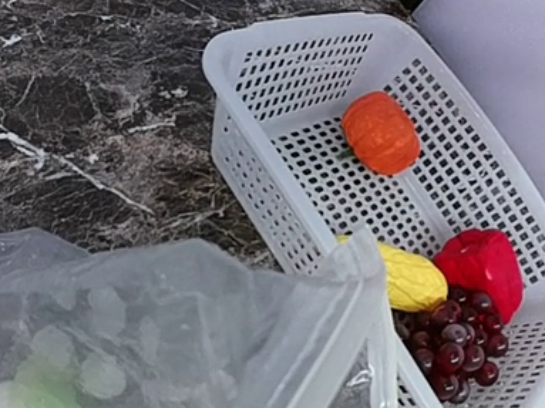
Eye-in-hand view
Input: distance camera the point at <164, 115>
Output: 40.1 cm
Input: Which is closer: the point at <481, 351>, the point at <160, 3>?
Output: the point at <481, 351>
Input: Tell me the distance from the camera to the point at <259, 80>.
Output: 37.8 cm
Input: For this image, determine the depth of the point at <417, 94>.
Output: 47.0 cm
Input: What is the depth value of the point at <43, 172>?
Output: 32.7 cm
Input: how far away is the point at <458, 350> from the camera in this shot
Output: 31.8 cm
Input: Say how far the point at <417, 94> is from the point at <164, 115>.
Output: 25.0 cm
